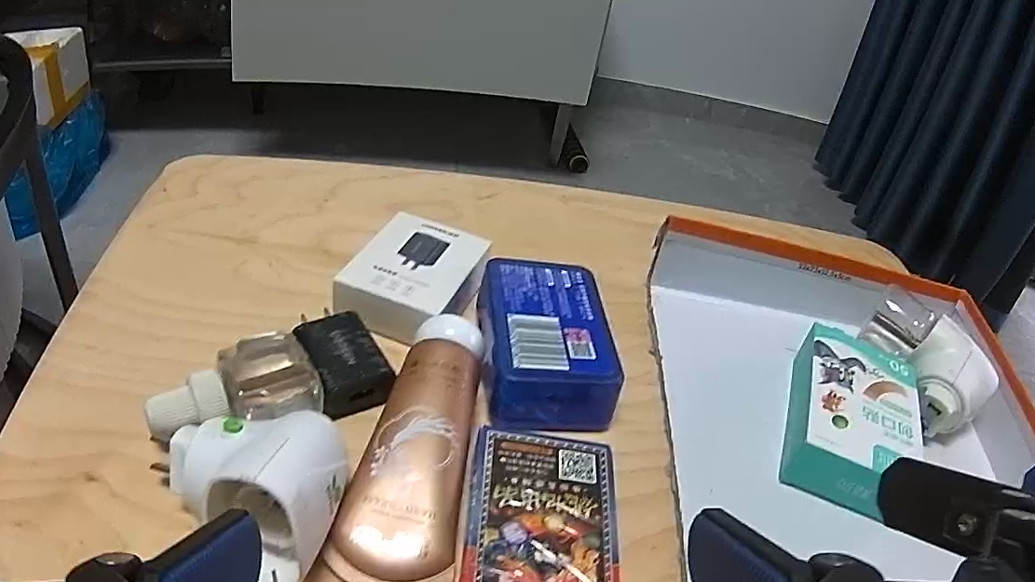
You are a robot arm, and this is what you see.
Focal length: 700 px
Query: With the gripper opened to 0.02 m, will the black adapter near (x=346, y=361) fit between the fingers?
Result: no
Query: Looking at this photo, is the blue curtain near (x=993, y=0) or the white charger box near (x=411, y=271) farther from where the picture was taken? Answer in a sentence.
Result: Of the pair the blue curtain near (x=993, y=0) and the white charger box near (x=411, y=271), the one farther out is the blue curtain.
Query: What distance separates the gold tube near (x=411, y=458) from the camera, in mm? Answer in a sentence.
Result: The depth of the gold tube near (x=411, y=458) is 271 mm.
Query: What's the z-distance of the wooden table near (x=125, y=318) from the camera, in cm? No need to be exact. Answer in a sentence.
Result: Looking through the camera, the wooden table near (x=125, y=318) is about 34 cm away.
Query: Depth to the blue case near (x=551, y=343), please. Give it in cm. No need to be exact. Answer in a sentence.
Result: From the lens, the blue case near (x=551, y=343) is about 31 cm away.
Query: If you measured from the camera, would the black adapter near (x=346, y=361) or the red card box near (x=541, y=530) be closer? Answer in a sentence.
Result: Checking the black adapter near (x=346, y=361) against the red card box near (x=541, y=530), the one with less depth is the red card box.
